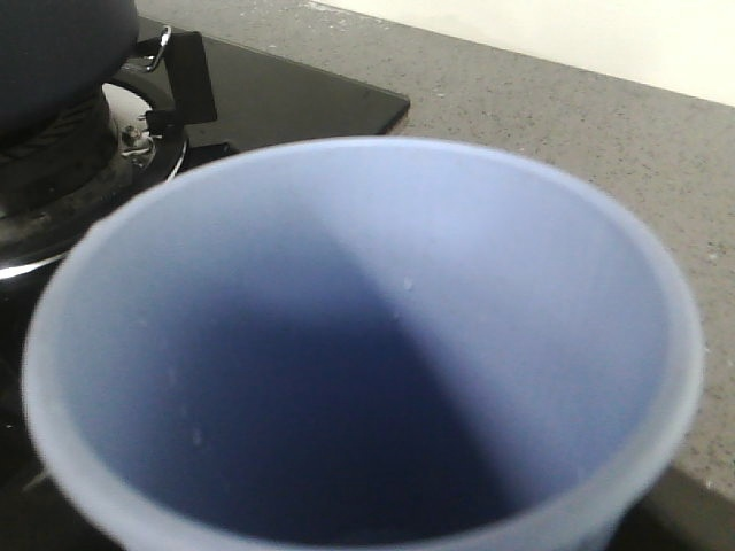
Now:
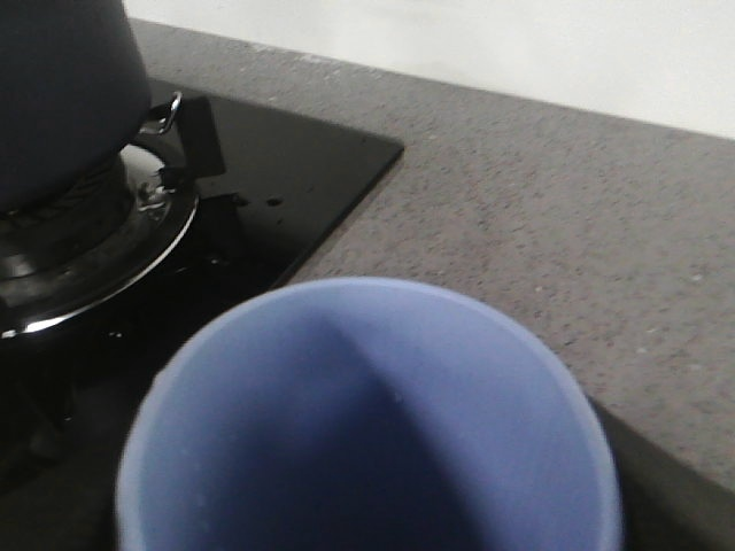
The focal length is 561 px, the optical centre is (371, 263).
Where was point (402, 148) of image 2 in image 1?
[407, 105]
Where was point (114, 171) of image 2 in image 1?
[96, 110]
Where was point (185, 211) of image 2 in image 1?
[172, 159]
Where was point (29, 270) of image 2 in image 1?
[2, 212]
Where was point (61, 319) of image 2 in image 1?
[35, 266]
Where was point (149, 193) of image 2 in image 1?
[134, 138]
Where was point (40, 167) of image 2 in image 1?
[10, 97]
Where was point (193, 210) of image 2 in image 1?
[180, 158]
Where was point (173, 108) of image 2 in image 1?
[163, 43]
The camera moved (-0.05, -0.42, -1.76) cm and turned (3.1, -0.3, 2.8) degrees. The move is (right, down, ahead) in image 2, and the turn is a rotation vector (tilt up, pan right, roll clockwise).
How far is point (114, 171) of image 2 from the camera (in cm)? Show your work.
Match in image 1: (96, 110)
Lens distortion: small
With the camera's turn undone = (96, 110) rotated by (-3.1, 0.3, -2.8) degrees = (97, 156)
Parallax in x = 97 - 114 = -17 px
Pixels from centre = 97 - 371 = -274 px
Depth = (focal length * move right - pixels from centre * move ahead) / parallax = (561 * (-0.05) - (-274) * (-1.76)) / (-17) = (-28.05 - 482.24) / (-17) = -510.29 / (-17) = 30.0 cm
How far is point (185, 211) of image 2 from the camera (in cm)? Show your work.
Match in image 1: (172, 159)
Lens distortion: small
With the camera's turn undone = (172, 159) rotated by (-3.1, 0.3, -2.8) degrees = (173, 200)
Parallax in x = 173 - 185 = -12 px
Pixels from centre = 173 - 371 = -198 px
Depth = (focal length * move right - pixels from centre * move ahead) / parallax = (561 * (-0.05) - (-198) * (-1.76)) / (-12) = (-28.05 - 348.48) / (-12) = -376.53 / (-12) = 31.4 cm
